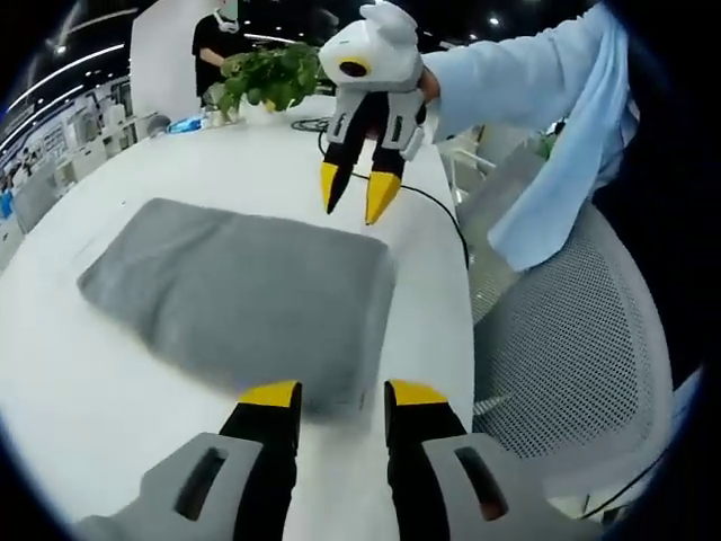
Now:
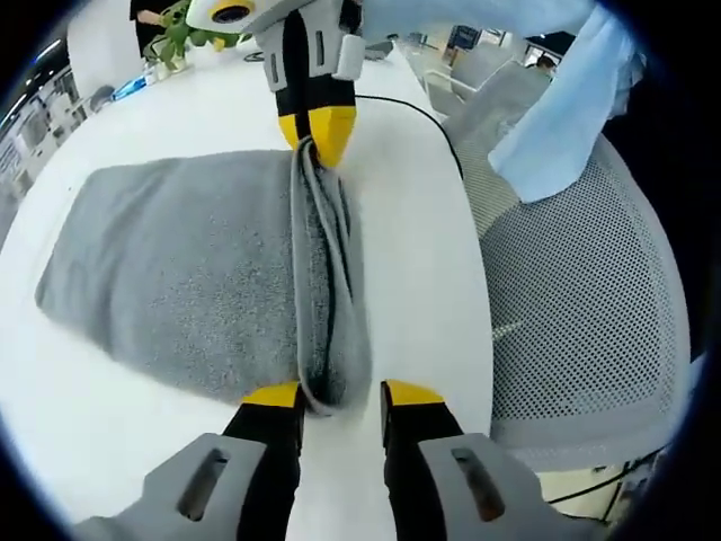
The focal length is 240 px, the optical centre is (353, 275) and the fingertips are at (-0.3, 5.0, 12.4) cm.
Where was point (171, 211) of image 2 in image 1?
[227, 255]
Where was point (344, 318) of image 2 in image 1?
[359, 355]
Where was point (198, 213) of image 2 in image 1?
[251, 258]
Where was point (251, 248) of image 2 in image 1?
[297, 292]
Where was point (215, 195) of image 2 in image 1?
[266, 251]
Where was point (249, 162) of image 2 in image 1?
[299, 229]
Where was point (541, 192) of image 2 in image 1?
[531, 260]
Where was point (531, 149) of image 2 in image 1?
[526, 222]
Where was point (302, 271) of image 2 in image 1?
[336, 312]
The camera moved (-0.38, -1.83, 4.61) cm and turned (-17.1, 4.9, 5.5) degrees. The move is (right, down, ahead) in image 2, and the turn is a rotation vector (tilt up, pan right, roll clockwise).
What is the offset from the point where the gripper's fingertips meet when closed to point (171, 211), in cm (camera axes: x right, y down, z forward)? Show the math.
In image 1: (227, 255)
Lens distortion: too large to triangulate
Depth ≈ 15.0 cm
Right of the camera ≈ -14.9 cm
Down from the camera ≈ -5.2 cm
Offset = (right, down, depth) - fingertips = (-14.9, -5.2, 15.0) - (-0.3, 5.0, 12.4) = (-14.6, -10.2, 2.6) cm
Between the fingers? no
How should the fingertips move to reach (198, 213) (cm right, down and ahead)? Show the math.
In image 1: (251, 258)
Lens distortion: too large to triangulate
Depth ≈ 15.1 cm
Right of the camera ≈ -11.8 cm
Down from the camera ≈ -4.7 cm
Offset = (right, down, depth) - fingertips = (-11.8, -4.7, 15.1) - (-0.3, 5.0, 12.4) = (-11.5, -9.7, 2.7) cm
Between the fingers? no
